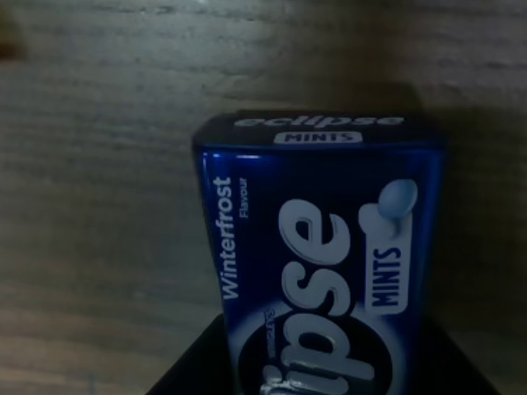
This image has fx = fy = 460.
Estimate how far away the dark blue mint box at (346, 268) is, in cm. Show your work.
True size: about 3.3 cm
Opposite edges: (217, 268), (426, 268)
Size in the image = 426 - 217 = 209 px
Depth = focal length * true size / size in the image = 460 * 3.3 / 209 = 7.3 cm
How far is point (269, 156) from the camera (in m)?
0.067
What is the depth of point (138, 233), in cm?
10.0
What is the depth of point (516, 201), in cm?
9.3
